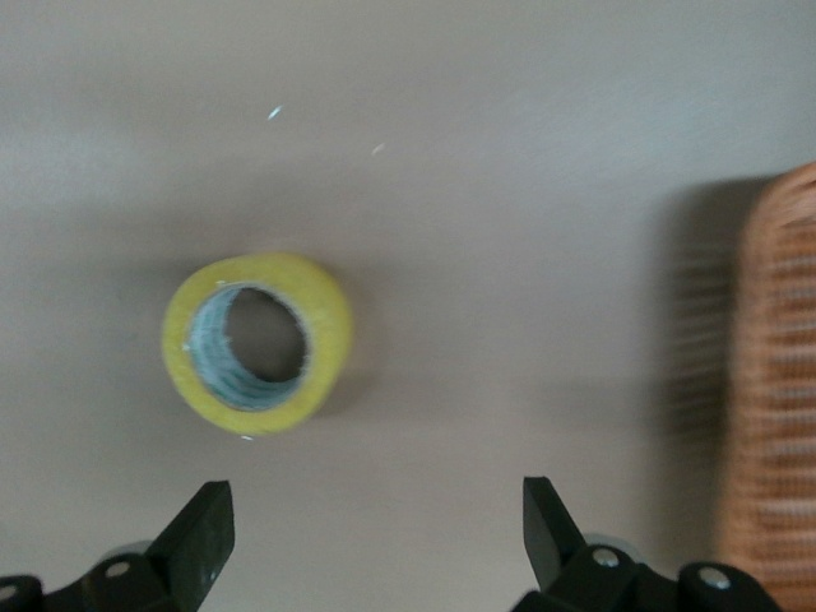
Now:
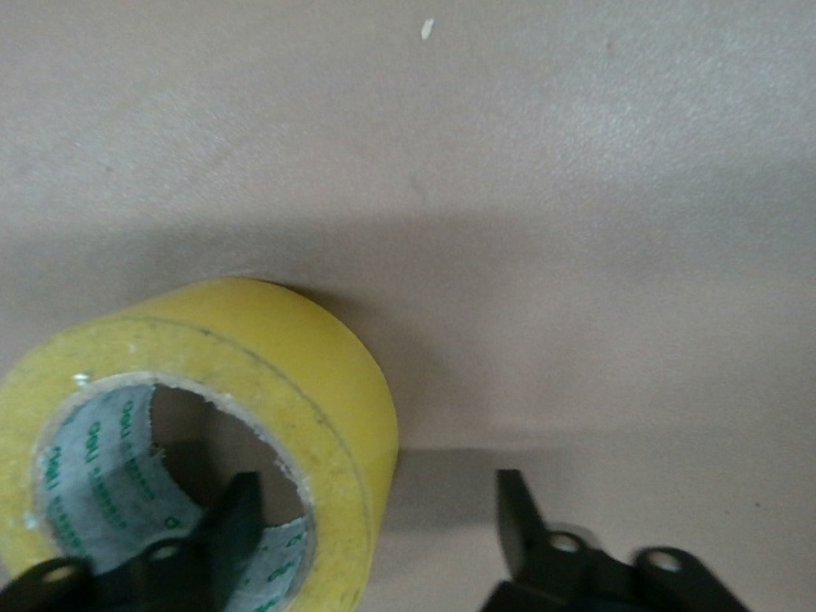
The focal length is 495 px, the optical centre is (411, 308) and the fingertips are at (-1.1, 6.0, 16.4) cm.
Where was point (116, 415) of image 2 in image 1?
[219, 311]
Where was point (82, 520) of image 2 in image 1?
[200, 355]
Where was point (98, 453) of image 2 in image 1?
[208, 327]
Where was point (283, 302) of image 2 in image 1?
[308, 262]
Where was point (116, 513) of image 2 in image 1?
[211, 358]
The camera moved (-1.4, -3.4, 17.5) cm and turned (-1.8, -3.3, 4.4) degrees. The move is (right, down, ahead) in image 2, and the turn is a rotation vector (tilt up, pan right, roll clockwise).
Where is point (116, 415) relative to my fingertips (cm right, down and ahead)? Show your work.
Same point in image 1: (219, 311)
Lens distortion: small
Without the rotation = (219, 311) rotated by (1.8, 3.3, -4.4) degrees = (251, 309)
Shift in x = 251 - 116 = 135 px
Pixels from centre = 251 - 411 = -160 px
Depth = (focal length * move right - pixels from centre * move ahead) / shift = (495 * (-1.4) - (-160) * 17.5) / 135 = (-693 - (-2800)) / 135 = 2107 / 135 = 15.6 cm
Right of the camera = (x - centre x) * depth / focal length = (116 - 411) * 15.6 / 495 = -9.3 cm
Down from the camera = (y - centre y) * depth / focal length = (415 - 308) * 15.6 / 495 = 3.4 cm
Offset = (right, down, depth) - fingertips = (-9.3, 3.4, 15.6) - (-1.1, 6.0, 16.4) = (-8.2, -2.6, -0.8) cm
If I closed now, would that point be between the fingertips? no
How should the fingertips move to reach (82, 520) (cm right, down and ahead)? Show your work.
Same point in image 1: (200, 355)
Lens distortion: small
Without the rotation = (200, 355) rotated by (1.8, 3.3, -4.4) degrees = (237, 353)
Shift in y = 353 - 520 = -167 px
Pixels from centre = 353 - 308 = 45 px
Depth = (focal length * move down - pixels from centre * move ahead) / shift = (495 * (-3.4) - 45 * 17.5) / (-167) = (-1683 - 787.5) / (-167) = -2470.5 / (-167) = 14.8 cm
Right of the camera ~ -10.0 cm
Down from the camera ~ 6.5 cm
Offset = (right, down, depth) - fingertips = (-10.0, 6.5, 14.8) - (-1.1, 6.0, 16.4) = (-8.9, 0.5, -1.6) cm
If I closed now, would that point be between the fingertips? no
